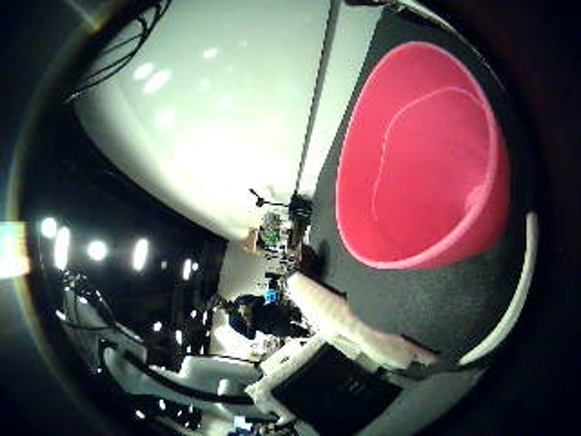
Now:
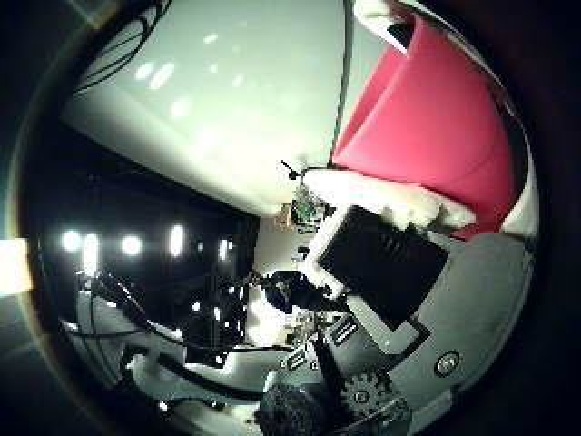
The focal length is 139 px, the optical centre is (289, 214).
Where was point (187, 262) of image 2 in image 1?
[151, 276]
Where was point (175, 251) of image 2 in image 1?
[139, 264]
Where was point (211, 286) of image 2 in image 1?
[174, 306]
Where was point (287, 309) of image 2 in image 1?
[250, 334]
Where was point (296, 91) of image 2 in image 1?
[269, 128]
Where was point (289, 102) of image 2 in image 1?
[261, 137]
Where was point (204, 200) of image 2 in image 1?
[172, 216]
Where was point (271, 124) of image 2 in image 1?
[244, 154]
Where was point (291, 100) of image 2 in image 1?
[263, 136]
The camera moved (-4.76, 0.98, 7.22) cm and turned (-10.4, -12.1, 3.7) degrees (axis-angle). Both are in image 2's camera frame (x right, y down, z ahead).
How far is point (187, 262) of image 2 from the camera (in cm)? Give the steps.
Same point in image 1: (151, 276)
Lens distortion: too large to triangulate
Estimated depth: about 304.0 cm
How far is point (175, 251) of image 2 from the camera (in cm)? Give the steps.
Same point in image 1: (139, 264)
Lens distortion: too large to triangulate
Estimated depth: about 232.1 cm
